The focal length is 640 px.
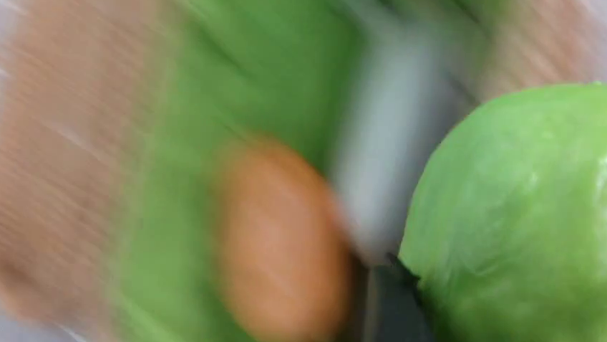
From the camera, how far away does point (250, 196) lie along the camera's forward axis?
0.303 meters

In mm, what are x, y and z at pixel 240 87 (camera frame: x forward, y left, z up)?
(315, 31, 41)

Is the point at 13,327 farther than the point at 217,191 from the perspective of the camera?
Yes

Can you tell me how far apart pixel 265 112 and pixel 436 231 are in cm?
21.3

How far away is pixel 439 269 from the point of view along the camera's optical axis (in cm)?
10.7

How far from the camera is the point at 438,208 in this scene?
11.0cm

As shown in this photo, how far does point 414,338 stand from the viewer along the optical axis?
3.64 inches

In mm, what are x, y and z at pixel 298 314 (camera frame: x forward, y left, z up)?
(289, 2, -63)

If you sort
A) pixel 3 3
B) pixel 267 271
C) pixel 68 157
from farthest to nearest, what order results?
1. pixel 3 3
2. pixel 68 157
3. pixel 267 271

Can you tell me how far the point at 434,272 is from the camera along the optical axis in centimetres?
10.8

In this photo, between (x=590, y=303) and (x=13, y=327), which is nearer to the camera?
(x=590, y=303)

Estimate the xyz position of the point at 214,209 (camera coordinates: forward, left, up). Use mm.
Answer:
(317, 44, -19)

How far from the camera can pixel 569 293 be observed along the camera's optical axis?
9.2 cm

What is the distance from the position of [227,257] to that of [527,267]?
0.224 meters

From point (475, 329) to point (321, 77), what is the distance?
22.3 cm

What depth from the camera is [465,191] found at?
0.104 meters

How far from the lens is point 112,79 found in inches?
13.37

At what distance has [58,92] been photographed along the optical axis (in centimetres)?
36.0

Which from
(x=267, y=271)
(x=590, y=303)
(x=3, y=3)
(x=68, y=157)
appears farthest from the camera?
(x=3, y=3)

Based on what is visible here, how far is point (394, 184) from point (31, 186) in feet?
0.701

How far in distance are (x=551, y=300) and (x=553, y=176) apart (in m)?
0.018

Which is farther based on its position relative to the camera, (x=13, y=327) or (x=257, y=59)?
(x=13, y=327)
